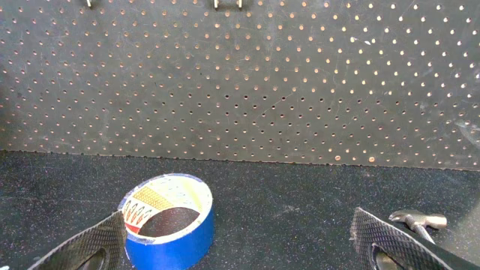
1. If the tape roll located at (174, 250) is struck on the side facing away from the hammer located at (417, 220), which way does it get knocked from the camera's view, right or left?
Right.
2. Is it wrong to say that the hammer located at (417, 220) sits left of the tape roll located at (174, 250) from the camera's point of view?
Yes.
